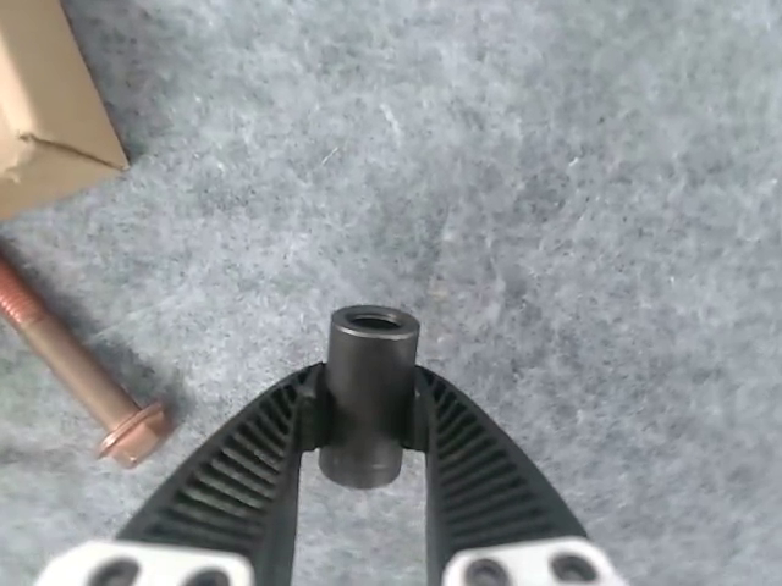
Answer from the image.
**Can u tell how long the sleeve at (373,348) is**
4.1 centimetres

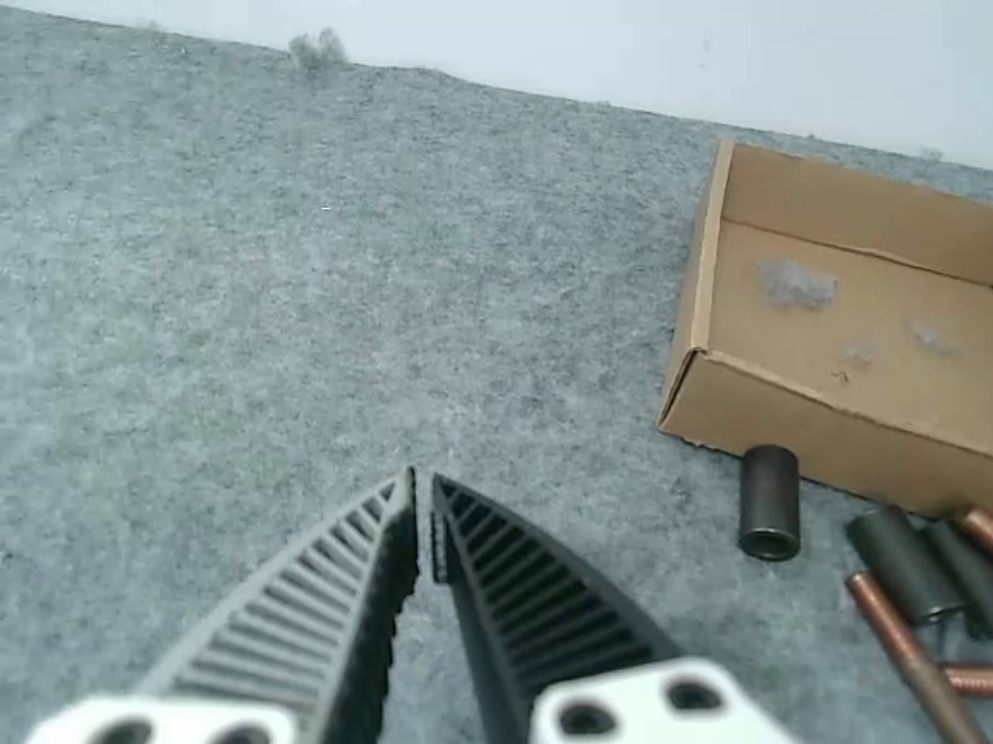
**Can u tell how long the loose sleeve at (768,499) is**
3.5 centimetres

